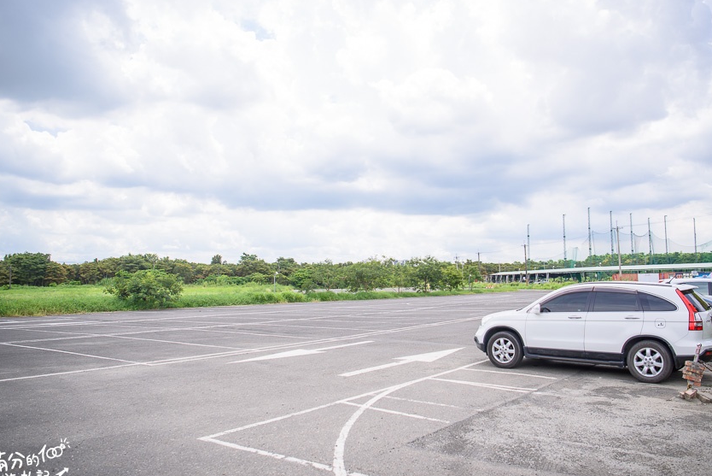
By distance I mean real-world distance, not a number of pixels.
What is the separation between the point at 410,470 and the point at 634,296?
629 cm

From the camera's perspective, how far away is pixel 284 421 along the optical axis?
6.63 metres

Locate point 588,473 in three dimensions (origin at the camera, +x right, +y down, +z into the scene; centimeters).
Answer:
(220, 222, 475)

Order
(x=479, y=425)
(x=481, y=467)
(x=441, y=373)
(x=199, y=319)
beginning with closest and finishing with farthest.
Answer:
1. (x=481, y=467)
2. (x=479, y=425)
3. (x=441, y=373)
4. (x=199, y=319)

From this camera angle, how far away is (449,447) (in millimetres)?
5525

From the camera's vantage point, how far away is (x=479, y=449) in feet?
17.8

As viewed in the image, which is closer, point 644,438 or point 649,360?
point 644,438

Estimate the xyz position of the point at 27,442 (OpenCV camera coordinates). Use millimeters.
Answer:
(-3730, 2323, 5976)

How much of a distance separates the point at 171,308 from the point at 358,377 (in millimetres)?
30509

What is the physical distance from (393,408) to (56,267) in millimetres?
87167

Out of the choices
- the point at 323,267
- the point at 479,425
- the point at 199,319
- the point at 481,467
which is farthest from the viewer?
the point at 323,267

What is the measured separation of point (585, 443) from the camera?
563cm

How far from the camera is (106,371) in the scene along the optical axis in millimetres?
10744

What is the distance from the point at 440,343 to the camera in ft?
48.2

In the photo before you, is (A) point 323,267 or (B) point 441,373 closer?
(B) point 441,373

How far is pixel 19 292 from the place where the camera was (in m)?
46.1

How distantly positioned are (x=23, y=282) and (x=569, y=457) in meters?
89.0

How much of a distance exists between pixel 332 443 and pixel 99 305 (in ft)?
107

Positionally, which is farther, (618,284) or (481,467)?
(618,284)

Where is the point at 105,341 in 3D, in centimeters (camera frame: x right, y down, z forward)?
(-785, 324, 1630)

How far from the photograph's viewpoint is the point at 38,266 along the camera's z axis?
78262 mm

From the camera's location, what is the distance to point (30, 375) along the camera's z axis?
10359 mm

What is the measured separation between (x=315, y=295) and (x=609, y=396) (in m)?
44.8
